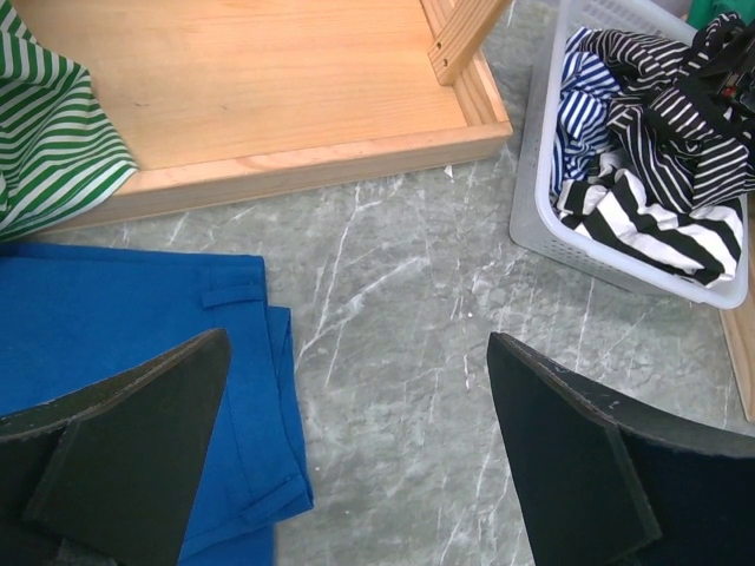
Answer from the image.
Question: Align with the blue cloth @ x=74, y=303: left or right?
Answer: Left.

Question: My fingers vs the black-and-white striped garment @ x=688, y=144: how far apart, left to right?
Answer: Right 11.4 in.

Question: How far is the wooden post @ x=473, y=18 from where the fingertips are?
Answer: Around 16.7 in.

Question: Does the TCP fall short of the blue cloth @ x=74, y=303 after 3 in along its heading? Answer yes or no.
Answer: Yes.

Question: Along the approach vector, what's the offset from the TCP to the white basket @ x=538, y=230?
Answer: Around 9.5 in.

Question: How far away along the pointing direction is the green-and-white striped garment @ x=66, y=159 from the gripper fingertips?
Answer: Around 7.7 in.

